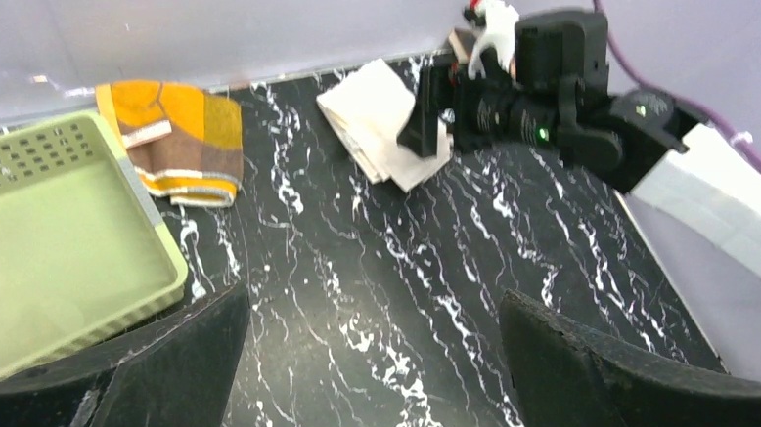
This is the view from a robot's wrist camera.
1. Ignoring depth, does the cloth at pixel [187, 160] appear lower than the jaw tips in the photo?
No.
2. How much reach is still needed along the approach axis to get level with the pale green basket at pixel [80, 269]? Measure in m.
It's 0.175m.
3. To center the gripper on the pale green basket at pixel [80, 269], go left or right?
I'd say left.
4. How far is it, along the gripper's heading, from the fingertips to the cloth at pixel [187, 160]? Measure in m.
Roughly 0.295m ahead of the tips.
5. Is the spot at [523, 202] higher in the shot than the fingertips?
Yes.
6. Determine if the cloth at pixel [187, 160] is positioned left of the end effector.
yes
